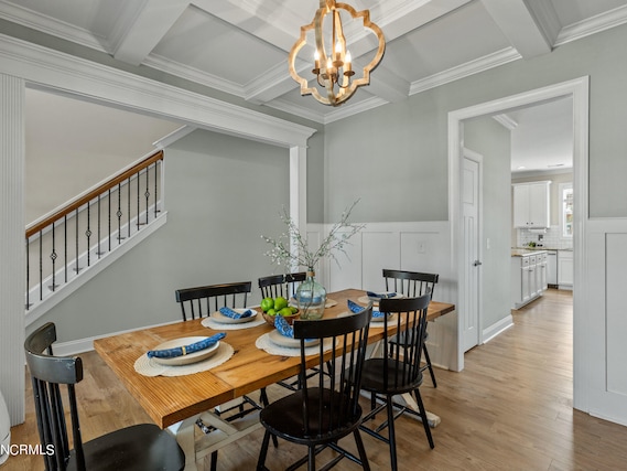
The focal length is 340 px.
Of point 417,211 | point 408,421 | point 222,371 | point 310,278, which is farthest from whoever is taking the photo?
point 417,211

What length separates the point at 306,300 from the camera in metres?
1.88

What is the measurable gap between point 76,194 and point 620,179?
5485 mm

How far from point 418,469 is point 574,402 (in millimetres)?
1481

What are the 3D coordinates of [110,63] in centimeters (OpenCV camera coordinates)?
(-154, -130, 255)

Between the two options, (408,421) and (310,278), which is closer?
(310,278)

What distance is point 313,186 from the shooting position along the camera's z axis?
4196 millimetres

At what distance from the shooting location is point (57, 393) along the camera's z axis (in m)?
1.10

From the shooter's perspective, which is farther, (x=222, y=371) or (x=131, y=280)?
(x=131, y=280)

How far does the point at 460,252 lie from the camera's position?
3.13 metres

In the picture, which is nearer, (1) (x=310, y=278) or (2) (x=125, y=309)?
(1) (x=310, y=278)

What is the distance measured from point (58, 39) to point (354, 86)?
84.3 inches

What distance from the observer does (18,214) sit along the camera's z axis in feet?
7.29

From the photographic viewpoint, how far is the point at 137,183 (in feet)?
14.6

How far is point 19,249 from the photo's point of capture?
2.22 meters

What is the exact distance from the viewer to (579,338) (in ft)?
8.15

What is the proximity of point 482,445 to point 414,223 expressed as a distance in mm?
1923

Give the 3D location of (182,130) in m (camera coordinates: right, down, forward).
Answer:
(-1.69, -1.35, 4.35)

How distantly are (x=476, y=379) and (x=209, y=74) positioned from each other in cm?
359

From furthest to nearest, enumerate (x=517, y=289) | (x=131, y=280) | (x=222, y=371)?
(x=517, y=289), (x=131, y=280), (x=222, y=371)

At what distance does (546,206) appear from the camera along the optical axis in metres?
7.89

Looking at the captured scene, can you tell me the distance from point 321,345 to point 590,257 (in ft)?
7.33

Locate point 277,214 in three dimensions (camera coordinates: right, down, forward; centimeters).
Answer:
(-57, -33, 530)
